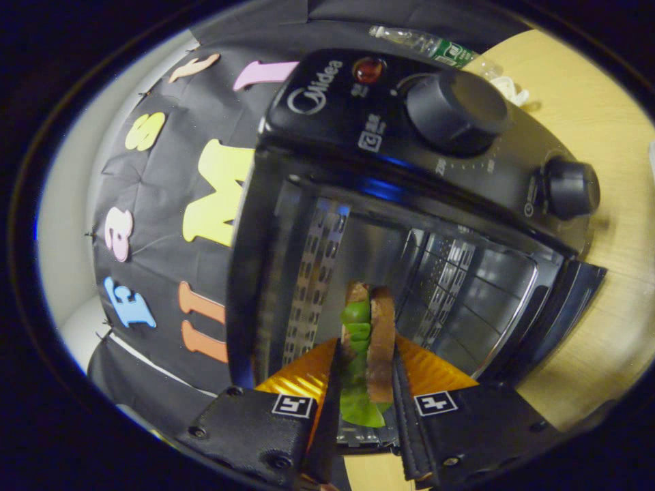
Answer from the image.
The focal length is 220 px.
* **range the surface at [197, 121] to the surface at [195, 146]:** 11.3 cm
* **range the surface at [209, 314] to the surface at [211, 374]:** 26.2 cm
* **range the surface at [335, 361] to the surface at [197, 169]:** 70.6 cm
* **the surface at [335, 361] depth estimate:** 10.3 cm
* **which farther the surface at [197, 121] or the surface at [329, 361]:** the surface at [197, 121]
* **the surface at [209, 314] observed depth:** 59.0 cm
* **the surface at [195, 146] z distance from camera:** 54.6 cm
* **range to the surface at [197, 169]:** 56.1 cm
